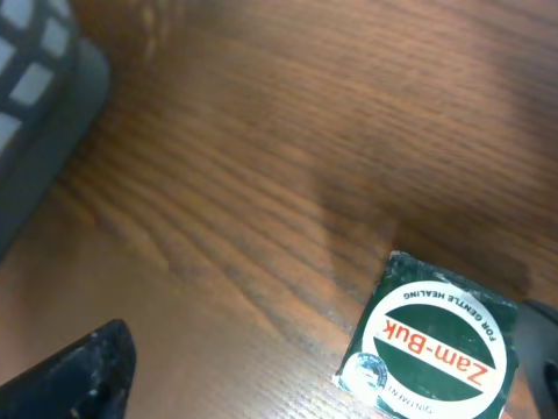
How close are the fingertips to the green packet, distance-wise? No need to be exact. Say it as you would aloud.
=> eight centimetres
